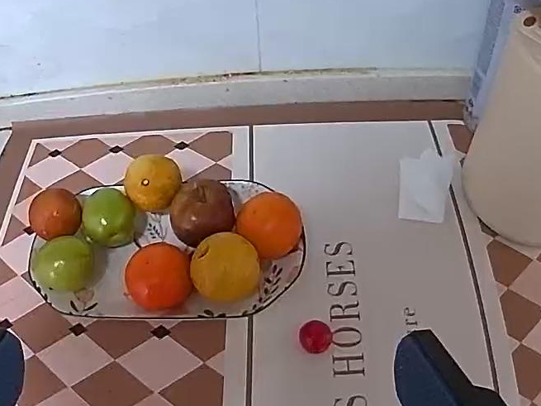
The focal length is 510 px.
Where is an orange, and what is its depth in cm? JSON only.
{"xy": [268, 220], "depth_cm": 45.7}
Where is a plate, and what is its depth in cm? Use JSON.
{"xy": [102, 298], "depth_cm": 48.1}
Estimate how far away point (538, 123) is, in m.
0.37
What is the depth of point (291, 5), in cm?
53.6
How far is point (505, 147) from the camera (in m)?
0.42
